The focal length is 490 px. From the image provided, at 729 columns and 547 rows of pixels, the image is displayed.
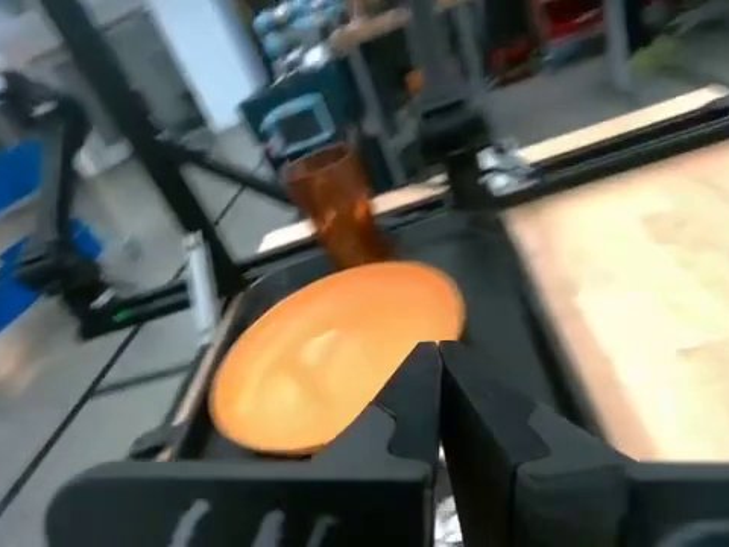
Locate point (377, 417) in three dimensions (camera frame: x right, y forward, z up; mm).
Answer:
(2, 70, -20)

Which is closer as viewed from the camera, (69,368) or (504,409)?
(504,409)

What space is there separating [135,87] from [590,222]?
0.542 m

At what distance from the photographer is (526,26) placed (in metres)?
3.691

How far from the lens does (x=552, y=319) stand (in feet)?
1.304

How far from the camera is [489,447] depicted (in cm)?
6.7

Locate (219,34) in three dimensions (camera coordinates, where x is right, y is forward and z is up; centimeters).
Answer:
(-132.7, 461.5, 219.7)

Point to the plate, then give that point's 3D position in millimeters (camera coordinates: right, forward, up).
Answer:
(331, 357), at (-32, 497, -84)

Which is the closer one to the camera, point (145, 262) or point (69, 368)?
point (69, 368)

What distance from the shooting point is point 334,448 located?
0.202ft

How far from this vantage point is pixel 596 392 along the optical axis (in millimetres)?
351

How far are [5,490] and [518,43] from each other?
4.104 m

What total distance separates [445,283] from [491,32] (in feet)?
12.701

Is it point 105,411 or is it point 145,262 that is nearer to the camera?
point 105,411

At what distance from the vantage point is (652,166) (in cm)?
57.6

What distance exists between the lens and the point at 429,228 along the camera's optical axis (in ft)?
2.057

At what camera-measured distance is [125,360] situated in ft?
8.577

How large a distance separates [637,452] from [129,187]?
5073mm
